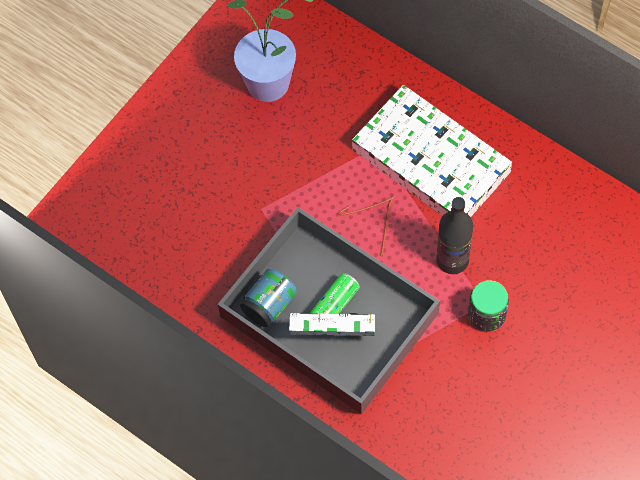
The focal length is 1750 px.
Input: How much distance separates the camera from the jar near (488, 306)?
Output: 3.88m.
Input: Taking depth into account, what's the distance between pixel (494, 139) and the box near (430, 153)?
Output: 0.18m.
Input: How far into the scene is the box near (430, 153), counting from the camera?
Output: 4.10m.
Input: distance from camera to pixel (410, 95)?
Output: 4.16m.
